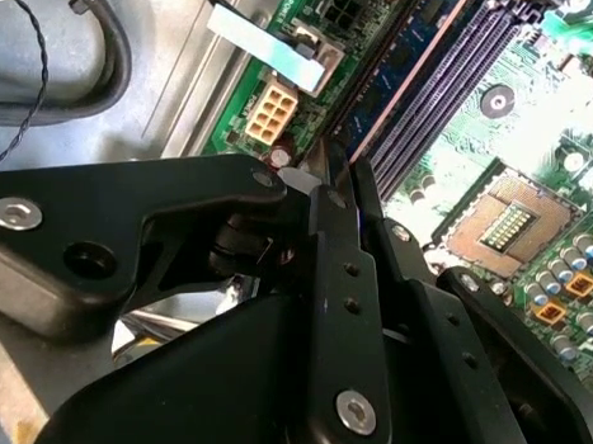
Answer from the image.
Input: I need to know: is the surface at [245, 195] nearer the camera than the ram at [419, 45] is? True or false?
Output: true
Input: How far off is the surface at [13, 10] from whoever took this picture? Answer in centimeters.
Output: 16.2 centimeters
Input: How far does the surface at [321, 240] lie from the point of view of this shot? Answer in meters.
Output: 0.100 meters
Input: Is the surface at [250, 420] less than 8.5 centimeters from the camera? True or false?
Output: true
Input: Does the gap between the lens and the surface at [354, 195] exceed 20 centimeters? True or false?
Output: false
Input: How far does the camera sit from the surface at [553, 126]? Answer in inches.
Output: 6.8 inches
